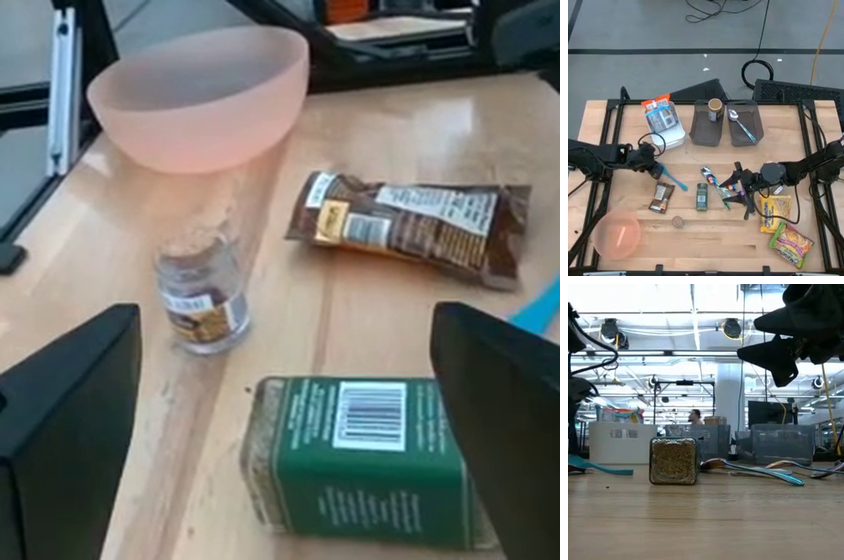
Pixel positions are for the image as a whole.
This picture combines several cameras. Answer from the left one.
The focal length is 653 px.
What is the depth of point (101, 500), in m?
0.084
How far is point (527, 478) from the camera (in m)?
0.079
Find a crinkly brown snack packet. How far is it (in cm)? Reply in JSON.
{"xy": [414, 228], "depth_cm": 34.5}
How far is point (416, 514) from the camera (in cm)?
20.9
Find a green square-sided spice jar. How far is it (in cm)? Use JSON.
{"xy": [356, 450], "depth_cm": 21.1}
